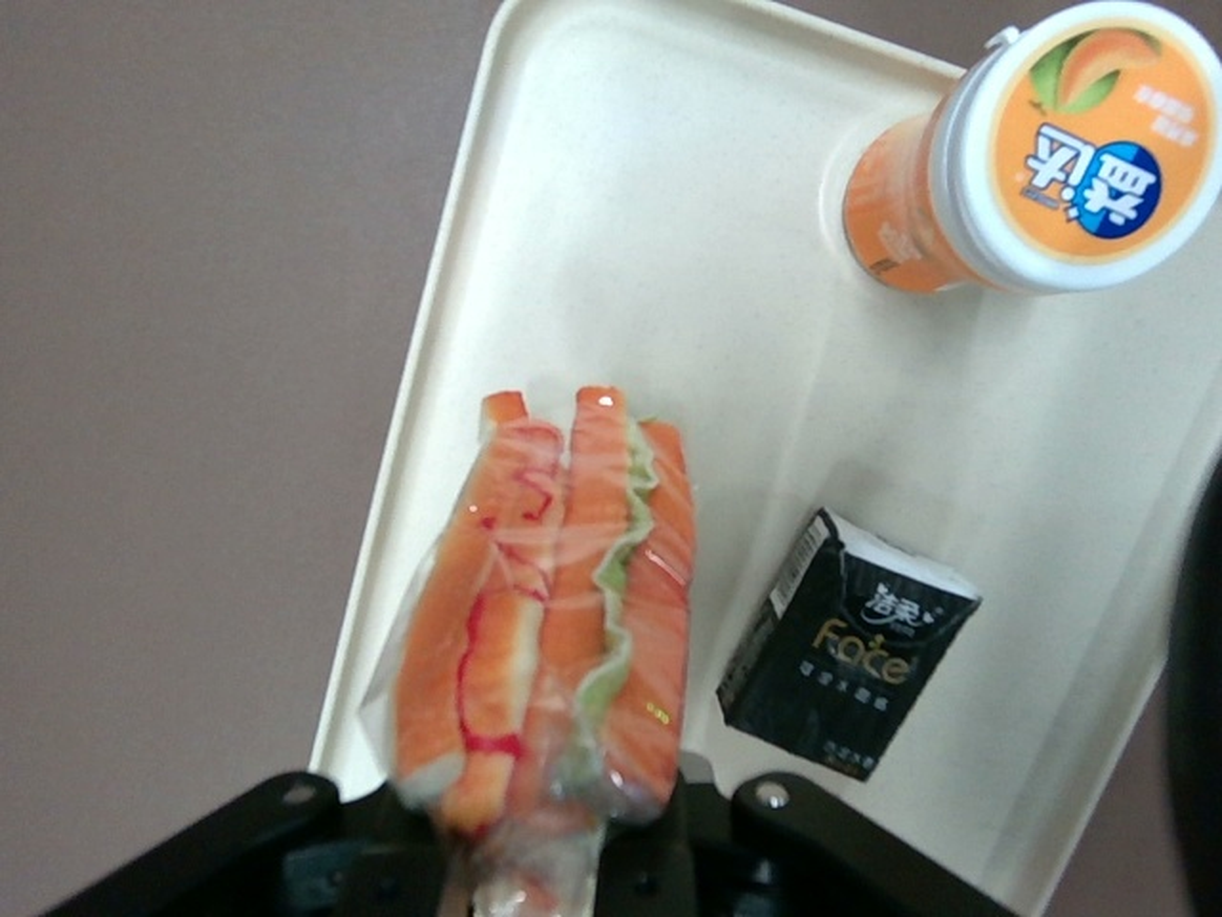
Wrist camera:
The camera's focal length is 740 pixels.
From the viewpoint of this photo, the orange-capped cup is fourteen centimetres away.
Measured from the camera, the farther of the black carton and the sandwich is the black carton.
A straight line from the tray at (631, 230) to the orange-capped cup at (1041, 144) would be eleven centimetres long.
